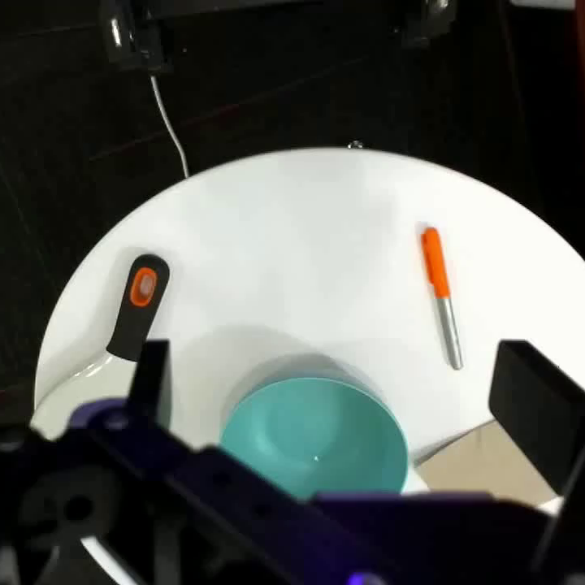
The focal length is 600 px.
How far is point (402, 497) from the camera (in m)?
0.10
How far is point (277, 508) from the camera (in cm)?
8.5
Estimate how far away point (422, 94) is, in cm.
114.9
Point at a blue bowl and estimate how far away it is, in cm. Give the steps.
Position in the image: (312, 431)
Endpoints: (222, 444), (401, 430)
Size in the image = sqrt((401 - 222)**2 + (444 - 430)**2) = 180 px
Physical size ~ 17.9 cm
Depth = focal length * physical size / size in the image = 600 * 17.9 / 180 = 59.7 cm
